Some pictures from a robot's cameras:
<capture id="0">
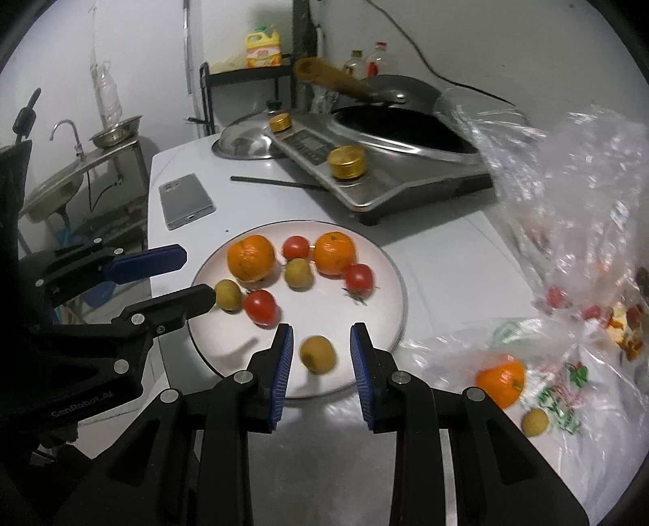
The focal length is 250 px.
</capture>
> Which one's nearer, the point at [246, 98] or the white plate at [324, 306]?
The white plate at [324, 306]
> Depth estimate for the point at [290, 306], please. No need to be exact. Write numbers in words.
Two hundred eleven millimetres
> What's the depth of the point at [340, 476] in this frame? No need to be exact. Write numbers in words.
One hundred eighteen millimetres
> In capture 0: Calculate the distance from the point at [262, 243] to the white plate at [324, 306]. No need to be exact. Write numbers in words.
Seventy-seven millimetres
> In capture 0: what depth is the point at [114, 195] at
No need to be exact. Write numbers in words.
One thousand one hundred thirty-seven millimetres
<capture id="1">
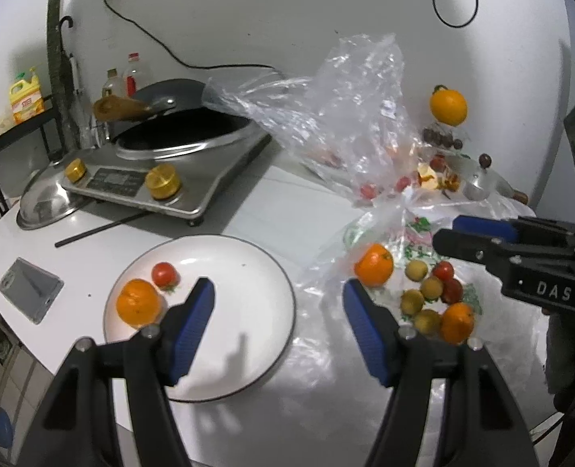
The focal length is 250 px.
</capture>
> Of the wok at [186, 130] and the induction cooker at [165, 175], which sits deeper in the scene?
The wok
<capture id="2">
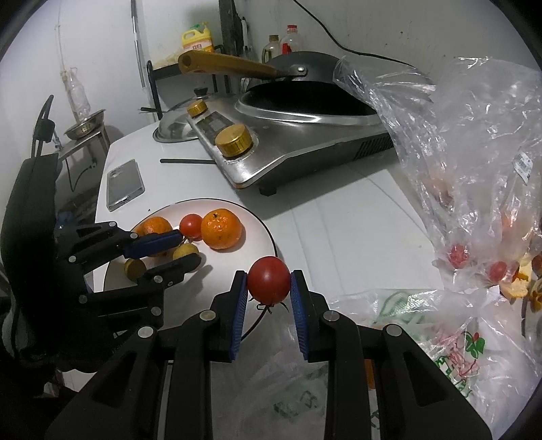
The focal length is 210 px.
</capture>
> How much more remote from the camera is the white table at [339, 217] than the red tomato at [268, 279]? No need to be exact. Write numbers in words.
One hundred thirty-six millimetres
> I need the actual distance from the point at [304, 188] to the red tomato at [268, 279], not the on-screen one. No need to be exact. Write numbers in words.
Two hundred millimetres
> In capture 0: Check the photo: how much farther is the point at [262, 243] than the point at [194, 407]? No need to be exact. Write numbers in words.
One hundred forty-four millimetres
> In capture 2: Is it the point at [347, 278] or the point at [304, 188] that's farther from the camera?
The point at [304, 188]
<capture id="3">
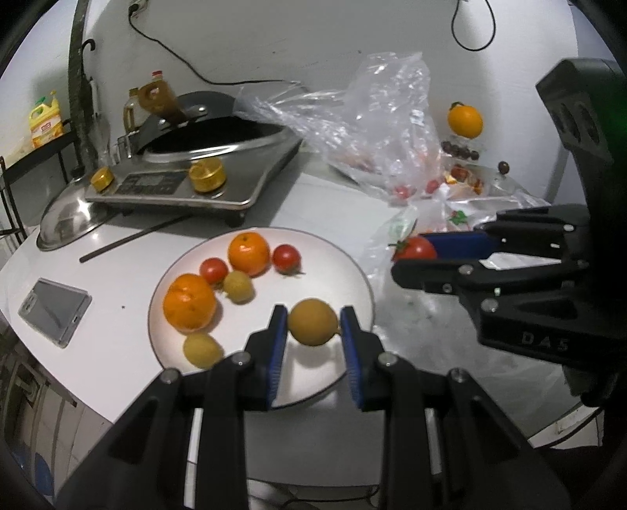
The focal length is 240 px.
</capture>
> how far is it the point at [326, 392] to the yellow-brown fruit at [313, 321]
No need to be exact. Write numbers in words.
Seventy-six millimetres
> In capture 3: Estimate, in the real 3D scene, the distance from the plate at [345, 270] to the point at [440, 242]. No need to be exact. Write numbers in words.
Ninety-one millimetres
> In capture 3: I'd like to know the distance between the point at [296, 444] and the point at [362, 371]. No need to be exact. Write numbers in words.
Ninety-three millimetres
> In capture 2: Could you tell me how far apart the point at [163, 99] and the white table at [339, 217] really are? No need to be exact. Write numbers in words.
One thousand one hundred fifty millimetres
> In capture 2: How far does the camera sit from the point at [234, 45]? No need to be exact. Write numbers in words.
Seven hundred twenty-one millimetres
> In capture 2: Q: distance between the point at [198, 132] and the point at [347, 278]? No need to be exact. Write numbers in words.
Three hundred seven millimetres
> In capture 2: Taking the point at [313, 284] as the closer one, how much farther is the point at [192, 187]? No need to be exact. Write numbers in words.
One hundred twenty-one millimetres
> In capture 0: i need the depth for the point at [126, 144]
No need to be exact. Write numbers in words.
Six hundred ninety-four millimetres
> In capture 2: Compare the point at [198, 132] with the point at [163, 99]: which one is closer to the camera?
The point at [198, 132]
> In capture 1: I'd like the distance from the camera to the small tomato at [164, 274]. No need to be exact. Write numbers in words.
Two hundred twenty-one millimetres
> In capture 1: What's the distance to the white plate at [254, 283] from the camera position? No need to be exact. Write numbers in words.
Two hundred forty-five millimetres
